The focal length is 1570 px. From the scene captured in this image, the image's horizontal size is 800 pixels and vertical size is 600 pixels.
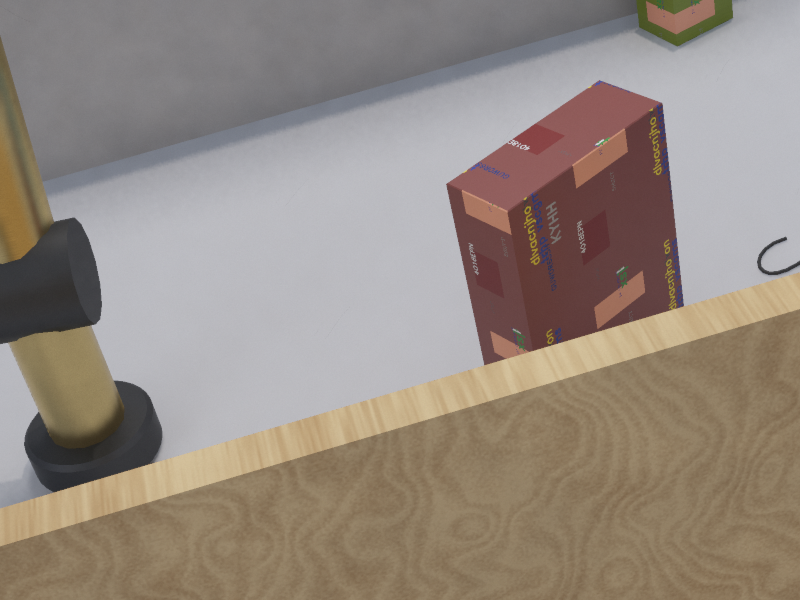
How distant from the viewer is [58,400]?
3.995ft

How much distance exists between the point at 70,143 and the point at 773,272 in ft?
2.451

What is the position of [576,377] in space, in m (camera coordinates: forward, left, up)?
(0.575, -0.065, -0.028)

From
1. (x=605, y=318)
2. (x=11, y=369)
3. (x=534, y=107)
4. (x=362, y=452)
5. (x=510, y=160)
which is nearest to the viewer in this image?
(x=362, y=452)

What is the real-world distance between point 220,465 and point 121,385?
747 mm

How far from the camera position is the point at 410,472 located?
58.4 centimetres

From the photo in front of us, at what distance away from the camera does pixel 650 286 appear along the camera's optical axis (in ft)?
3.992

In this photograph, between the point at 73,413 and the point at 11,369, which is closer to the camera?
the point at 73,413

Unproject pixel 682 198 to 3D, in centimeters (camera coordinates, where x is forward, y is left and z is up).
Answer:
(141.4, -25.4, 9.1)

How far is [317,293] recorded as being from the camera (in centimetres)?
140.8

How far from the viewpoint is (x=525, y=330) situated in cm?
114.0

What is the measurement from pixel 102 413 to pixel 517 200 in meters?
0.388

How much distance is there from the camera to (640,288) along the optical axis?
1.209 metres

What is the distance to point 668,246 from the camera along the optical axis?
1.213 metres

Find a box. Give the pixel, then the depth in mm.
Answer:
(570, 225), 1123 mm

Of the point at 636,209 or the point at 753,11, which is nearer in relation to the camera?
the point at 636,209

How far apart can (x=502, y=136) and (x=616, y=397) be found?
3.241ft

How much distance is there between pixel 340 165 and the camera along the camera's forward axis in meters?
1.568
